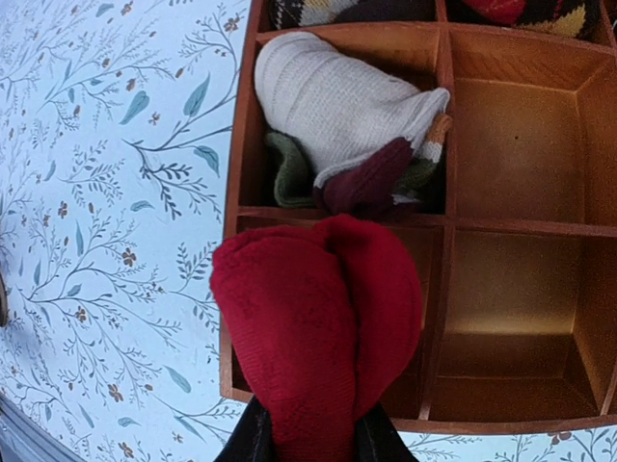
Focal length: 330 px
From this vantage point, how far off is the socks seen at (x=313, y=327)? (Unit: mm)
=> 66 millimetres.
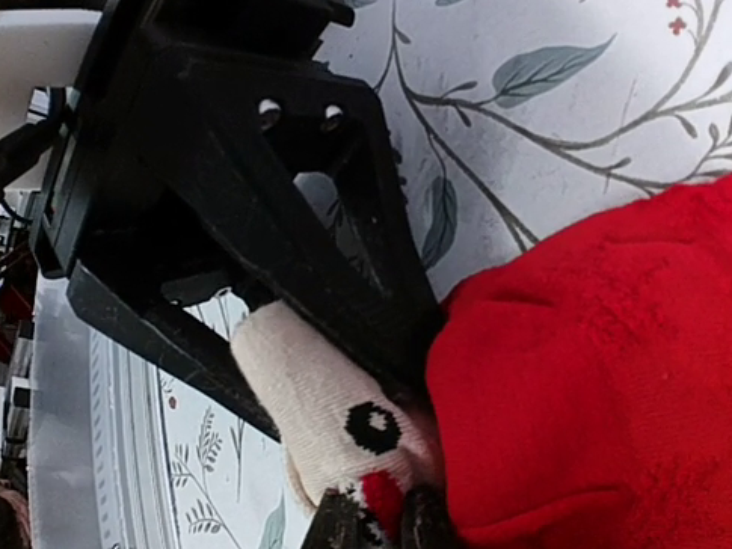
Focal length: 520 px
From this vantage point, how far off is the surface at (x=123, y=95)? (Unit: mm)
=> 89 millimetres.
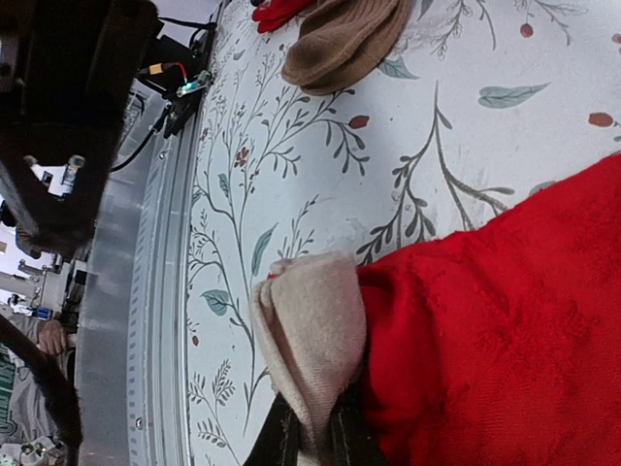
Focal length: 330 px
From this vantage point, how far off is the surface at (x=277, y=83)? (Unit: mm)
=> 209 millimetres.
